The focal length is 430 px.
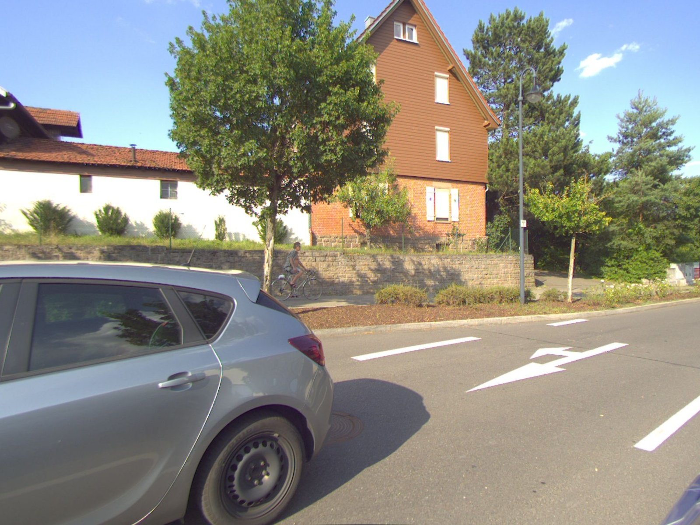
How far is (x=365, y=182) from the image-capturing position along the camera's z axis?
1871 centimetres

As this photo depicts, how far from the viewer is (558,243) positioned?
3366 cm

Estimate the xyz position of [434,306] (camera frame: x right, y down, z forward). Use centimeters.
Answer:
(229, 114, 1166)

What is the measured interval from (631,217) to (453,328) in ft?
76.8

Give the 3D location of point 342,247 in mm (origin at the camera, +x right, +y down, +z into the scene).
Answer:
(-289, -588, 17471)

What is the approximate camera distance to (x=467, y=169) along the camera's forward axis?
905 inches

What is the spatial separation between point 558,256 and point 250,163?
28925mm

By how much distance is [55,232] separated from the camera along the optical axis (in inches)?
545

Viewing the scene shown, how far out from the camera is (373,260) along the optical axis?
1764 centimetres

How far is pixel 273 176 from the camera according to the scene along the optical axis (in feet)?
32.3

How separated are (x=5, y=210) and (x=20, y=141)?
377cm

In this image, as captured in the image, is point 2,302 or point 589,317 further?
point 589,317

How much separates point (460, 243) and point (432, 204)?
104 inches

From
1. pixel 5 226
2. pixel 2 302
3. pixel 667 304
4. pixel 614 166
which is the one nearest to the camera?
pixel 2 302

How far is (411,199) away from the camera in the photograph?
21.8 m

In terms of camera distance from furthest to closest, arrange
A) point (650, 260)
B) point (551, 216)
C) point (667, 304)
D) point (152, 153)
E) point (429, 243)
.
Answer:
point (650, 260) > point (429, 243) > point (152, 153) > point (667, 304) > point (551, 216)

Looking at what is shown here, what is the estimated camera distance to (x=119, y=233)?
16.6 m

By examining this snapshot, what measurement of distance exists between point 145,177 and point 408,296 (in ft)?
40.2

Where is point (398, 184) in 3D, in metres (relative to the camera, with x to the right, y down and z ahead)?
(2.46, -3.74, 21.59)

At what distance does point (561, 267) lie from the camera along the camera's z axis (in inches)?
1292

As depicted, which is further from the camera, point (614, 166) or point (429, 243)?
point (614, 166)

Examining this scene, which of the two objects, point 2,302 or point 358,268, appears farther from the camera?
point 358,268

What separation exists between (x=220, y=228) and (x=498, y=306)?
11.7 metres
